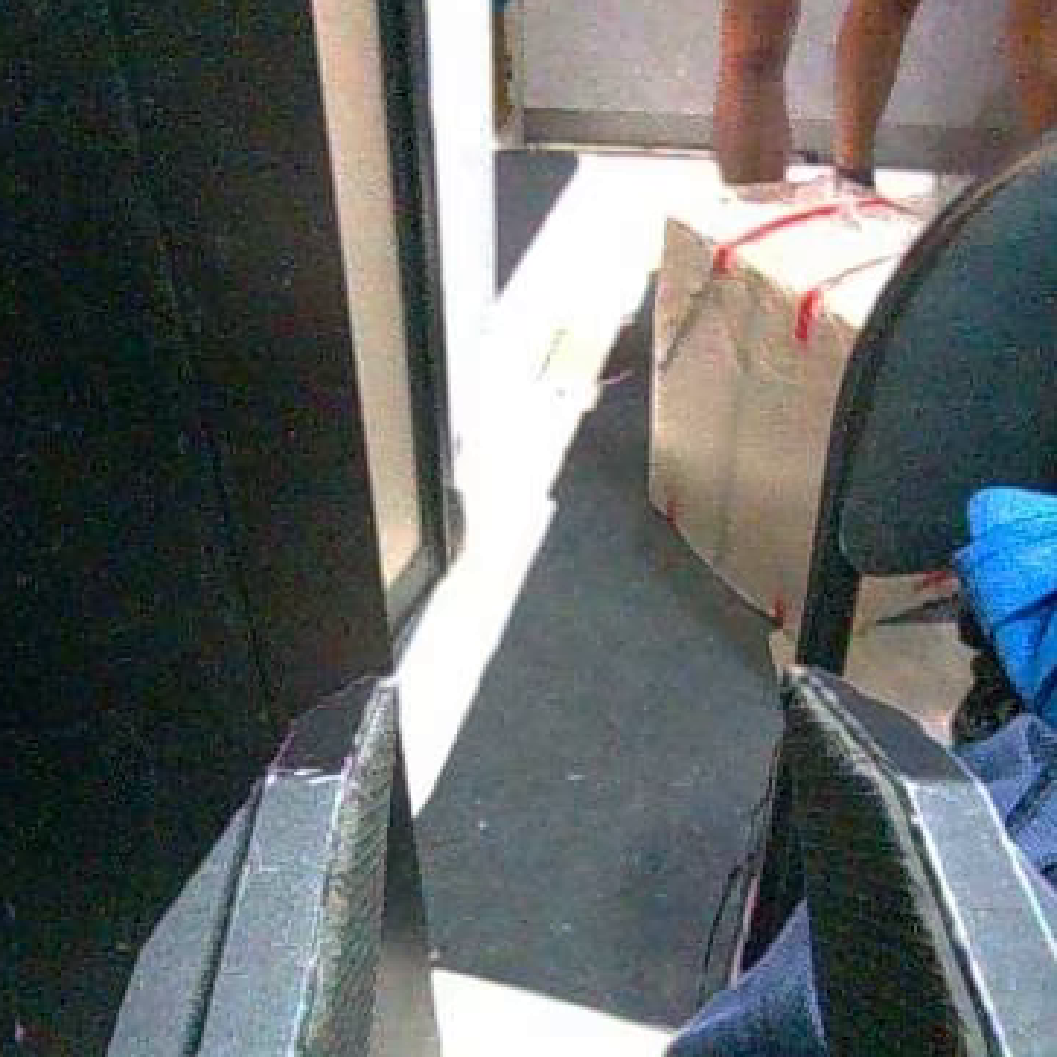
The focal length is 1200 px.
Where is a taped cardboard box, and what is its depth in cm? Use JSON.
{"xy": [767, 371], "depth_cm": 105.6}
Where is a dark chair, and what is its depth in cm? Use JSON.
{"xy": [985, 342], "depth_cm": 43.0}
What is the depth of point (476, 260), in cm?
118.2
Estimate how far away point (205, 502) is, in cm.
28.5
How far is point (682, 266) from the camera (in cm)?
111.6
